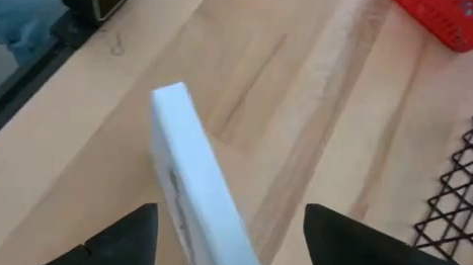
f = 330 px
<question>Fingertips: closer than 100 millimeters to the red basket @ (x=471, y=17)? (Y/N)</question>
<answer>N</answer>
